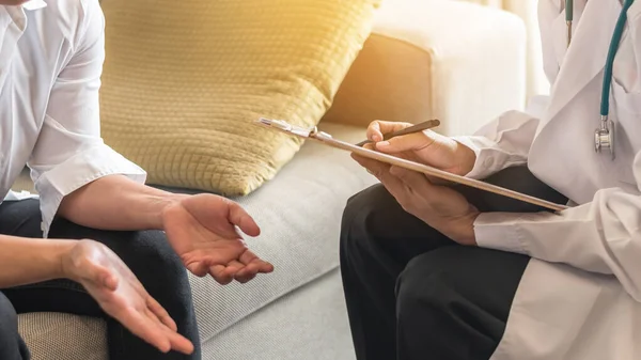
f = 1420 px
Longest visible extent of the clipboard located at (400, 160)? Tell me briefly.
My estimate is 32 cm.

